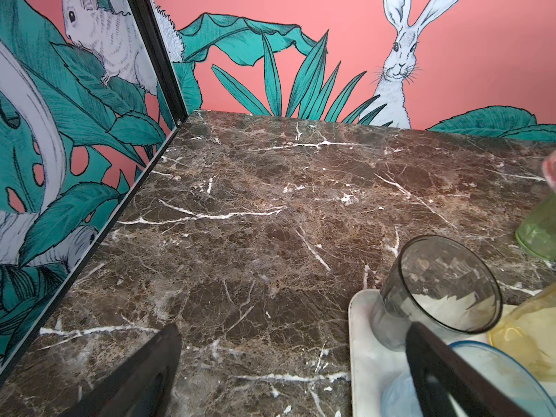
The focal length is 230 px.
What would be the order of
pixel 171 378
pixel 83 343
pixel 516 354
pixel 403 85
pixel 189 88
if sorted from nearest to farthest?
pixel 171 378 → pixel 516 354 → pixel 83 343 → pixel 403 85 → pixel 189 88

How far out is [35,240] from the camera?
35.9 cm

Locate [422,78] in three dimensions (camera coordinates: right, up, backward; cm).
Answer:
(32.1, 27.0, -49.5)

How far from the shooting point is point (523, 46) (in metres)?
0.42

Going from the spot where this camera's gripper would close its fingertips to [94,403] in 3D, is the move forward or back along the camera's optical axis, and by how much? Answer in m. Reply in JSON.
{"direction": "back", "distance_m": 0.032}

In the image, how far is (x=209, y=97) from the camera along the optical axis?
0.61 meters

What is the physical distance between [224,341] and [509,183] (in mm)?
593

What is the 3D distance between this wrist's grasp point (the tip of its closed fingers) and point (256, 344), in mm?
238

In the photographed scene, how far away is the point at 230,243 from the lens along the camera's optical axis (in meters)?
0.39

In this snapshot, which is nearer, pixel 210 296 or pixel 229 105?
pixel 210 296

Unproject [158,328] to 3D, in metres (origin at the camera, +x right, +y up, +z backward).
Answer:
(-0.153, -0.146, -0.319)

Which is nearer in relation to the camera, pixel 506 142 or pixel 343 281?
pixel 343 281

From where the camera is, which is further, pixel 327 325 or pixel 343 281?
pixel 343 281

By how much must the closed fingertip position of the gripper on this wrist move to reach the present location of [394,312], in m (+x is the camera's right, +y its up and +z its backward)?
(0.108, -0.045, -0.126)

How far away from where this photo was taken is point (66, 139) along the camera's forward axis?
1.254 ft

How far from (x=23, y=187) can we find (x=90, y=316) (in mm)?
187

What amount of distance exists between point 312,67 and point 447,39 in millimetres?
273

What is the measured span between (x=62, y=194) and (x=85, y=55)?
214 mm

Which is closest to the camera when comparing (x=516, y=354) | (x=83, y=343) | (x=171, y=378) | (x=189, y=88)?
(x=171, y=378)

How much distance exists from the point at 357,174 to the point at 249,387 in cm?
38.0

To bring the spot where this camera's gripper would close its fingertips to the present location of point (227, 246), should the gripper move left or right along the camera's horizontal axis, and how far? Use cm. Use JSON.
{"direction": "left", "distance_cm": 8.5}

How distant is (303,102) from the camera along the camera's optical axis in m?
0.58

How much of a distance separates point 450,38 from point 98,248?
0.73 meters

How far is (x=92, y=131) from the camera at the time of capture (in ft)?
1.40

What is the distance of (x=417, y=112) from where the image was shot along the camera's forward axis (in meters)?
0.55

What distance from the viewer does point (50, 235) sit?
0.38 metres

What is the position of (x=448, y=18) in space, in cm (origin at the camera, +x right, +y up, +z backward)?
(32.5, 33.7, -41.8)
